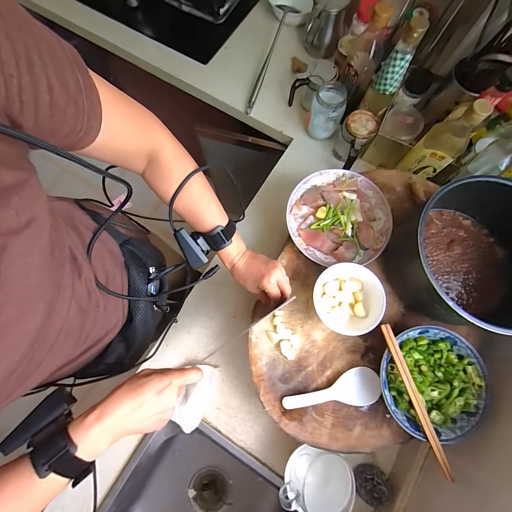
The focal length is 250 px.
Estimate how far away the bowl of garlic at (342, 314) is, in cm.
44.9
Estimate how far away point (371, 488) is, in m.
0.457
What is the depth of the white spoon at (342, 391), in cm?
44.2
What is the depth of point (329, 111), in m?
0.582
